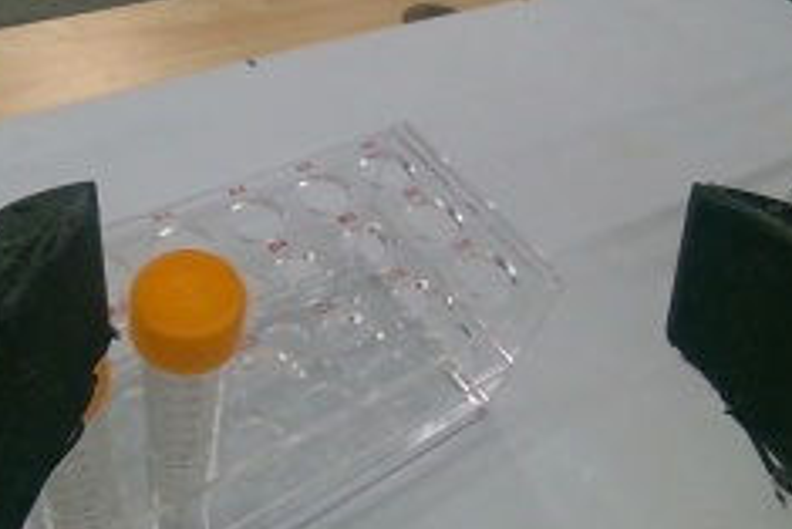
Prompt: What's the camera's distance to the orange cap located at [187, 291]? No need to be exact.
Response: around 13 cm

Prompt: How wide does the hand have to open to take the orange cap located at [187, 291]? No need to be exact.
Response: around 2 cm

